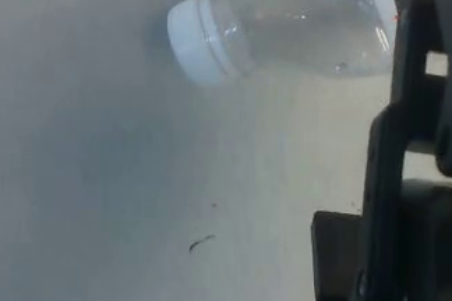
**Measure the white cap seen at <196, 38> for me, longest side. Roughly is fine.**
It measures roughly 3 centimetres.

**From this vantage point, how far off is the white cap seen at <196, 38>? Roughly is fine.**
Depth: 29 centimetres.

